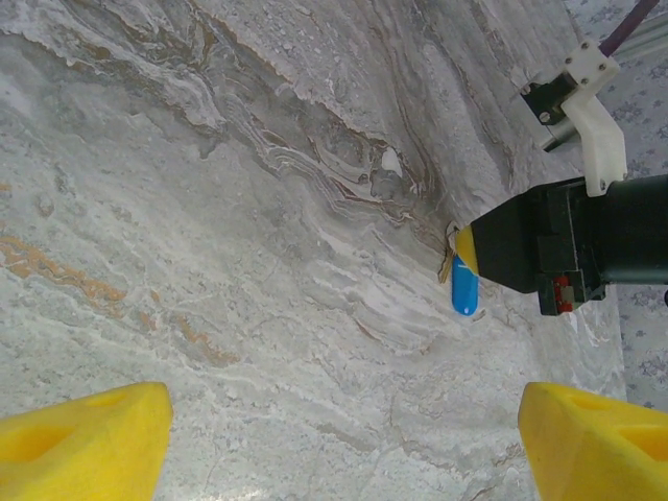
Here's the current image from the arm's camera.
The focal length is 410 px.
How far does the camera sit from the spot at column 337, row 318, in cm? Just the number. 22.1
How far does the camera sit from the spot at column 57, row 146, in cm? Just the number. 13.9
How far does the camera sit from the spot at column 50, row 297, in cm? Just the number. 13.2
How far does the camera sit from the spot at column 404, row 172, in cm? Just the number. 28.1
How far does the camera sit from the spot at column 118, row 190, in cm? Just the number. 15.1
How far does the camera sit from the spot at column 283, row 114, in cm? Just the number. 21.1
